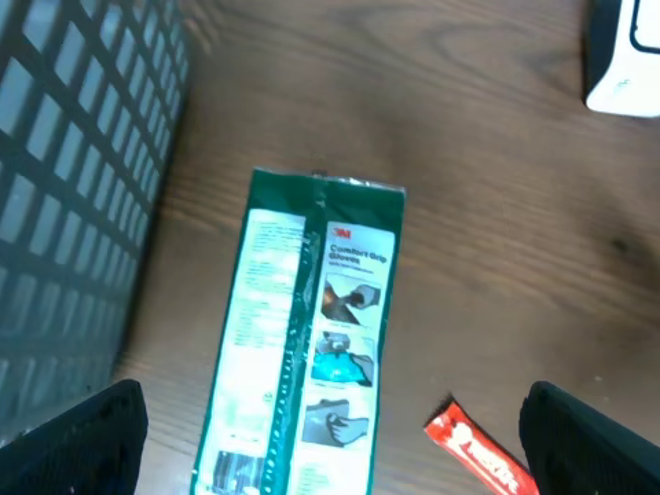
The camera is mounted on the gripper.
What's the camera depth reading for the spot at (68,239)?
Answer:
220 millimetres.
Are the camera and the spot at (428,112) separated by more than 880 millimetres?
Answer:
Nope.
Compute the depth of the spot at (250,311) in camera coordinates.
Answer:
366 millimetres.
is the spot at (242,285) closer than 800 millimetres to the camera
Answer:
Yep.
